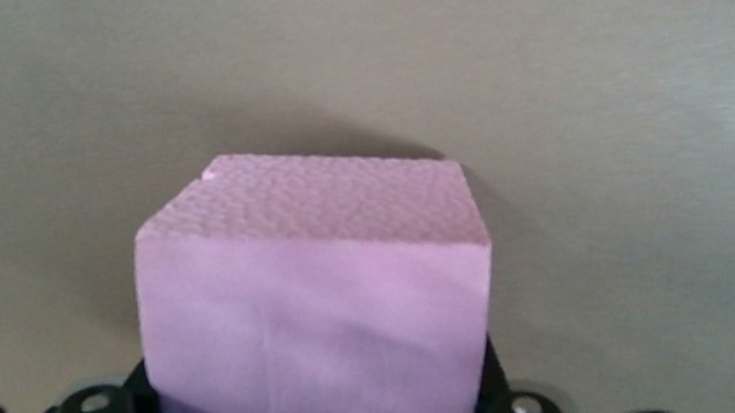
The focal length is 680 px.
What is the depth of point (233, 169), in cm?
14.8
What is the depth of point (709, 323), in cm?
17.0
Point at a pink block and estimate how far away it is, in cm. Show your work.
Location: (315, 290)
Endpoints: (141, 321), (485, 331)
Size in the image = √((485 − 141)² + (331 − 321)²) = 344 px
Physical size ≈ 5.9 cm
Distance = focal length × physical size ÷ size in the image = 680 × 5.9 ÷ 344 = 11.7 cm
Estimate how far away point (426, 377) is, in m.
0.116
